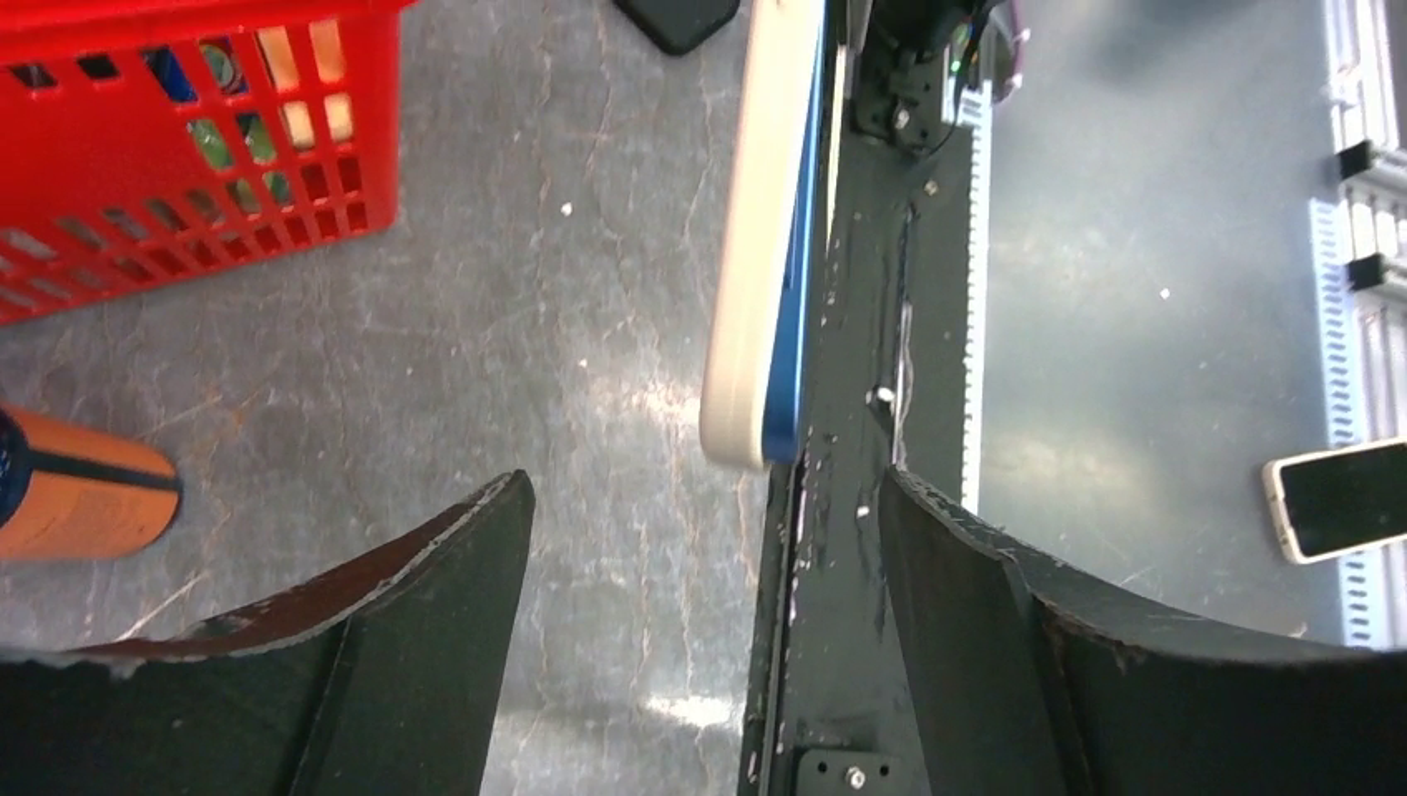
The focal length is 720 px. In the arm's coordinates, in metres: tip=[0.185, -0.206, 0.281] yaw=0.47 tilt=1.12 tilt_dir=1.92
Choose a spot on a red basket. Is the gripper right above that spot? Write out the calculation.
Red basket: pixel (158, 194)
Where the gripper would land: (706, 489)
Offset right in the picture ≈ -0.185 m
Offset up in the picture ≈ 0.126 m
Picture right, in the arm's axes = (cos(yaw), sin(yaw)) = (cos(0.47), sin(0.47)) = (0.892, 0.453)
Picture up, in the arm's axes = (-sin(yaw), cos(yaw)) = (-0.453, 0.892)
Move = offset right × picture right + offset up × picture up = -0.185 × (0.892, 0.453) + 0.126 × (-0.453, 0.892) = (-0.222, 0.029) m
Target = tip + move = (0.185, -0.206) + (-0.222, 0.029) = (-0.037, -0.177) m
Length of the move = √((-0.222)² + 0.029²) = 0.224 m
Lined up (within 0.02 m)? 0.224 ≥ 0.02, so no
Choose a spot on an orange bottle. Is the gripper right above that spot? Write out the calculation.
Orange bottle: pixel (90, 488)
Where the gripper would land: (706, 489)
Offset right in the picture ≈ -0.202 m
Offset up in the picture ≈ 0.013 m
Picture right, in the arm's axes = (cos(yaw), sin(yaw)) = (cos(0.47), sin(0.47)) = (0.892, 0.453)
Picture up, in the arm's axes = (-sin(yaw), cos(yaw)) = (-0.453, 0.892)
Move = offset right × picture right + offset up × picture up = -0.202 × (0.892, 0.453) + 0.013 × (-0.453, 0.892) = (-0.186, -0.080) m
Target = tip + move = (0.185, -0.206) + (-0.186, -0.080) = (-0.001, -0.286) m
Length of the move = √((-0.186)² + (-0.080)²) = 0.202 m
Lined up (within 0.02 m)? 0.202 ≥ 0.02, so no
